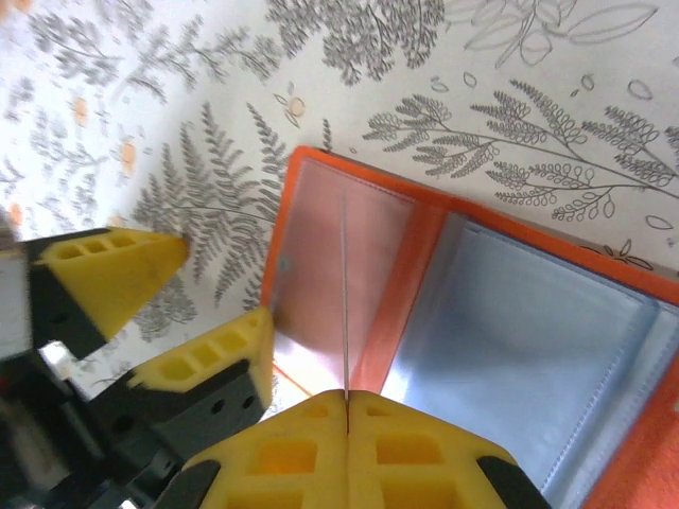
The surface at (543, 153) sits 13 cm from the camera.
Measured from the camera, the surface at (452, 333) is 14 cm away.
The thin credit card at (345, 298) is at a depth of 17 cm.
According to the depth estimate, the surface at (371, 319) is 16 cm from the camera.
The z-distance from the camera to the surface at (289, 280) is 18 cm.
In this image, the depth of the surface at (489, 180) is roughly 14 cm.
